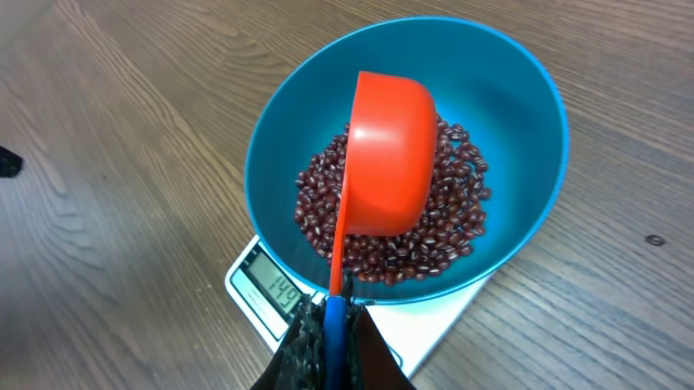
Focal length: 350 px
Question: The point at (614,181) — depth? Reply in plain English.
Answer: Roughly 238 millimeters.

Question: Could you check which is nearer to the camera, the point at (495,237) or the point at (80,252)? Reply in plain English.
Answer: The point at (495,237) is closer.

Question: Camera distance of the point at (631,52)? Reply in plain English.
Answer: It's 271 millimeters away.

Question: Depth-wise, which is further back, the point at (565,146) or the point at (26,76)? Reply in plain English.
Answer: The point at (26,76), I'd say.

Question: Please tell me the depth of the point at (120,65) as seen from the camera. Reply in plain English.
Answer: The camera is 503 millimeters from the point at (120,65).

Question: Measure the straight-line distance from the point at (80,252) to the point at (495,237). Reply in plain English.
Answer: Just about 410 millimeters.

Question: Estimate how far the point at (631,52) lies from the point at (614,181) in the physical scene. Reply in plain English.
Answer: ~113 millimeters

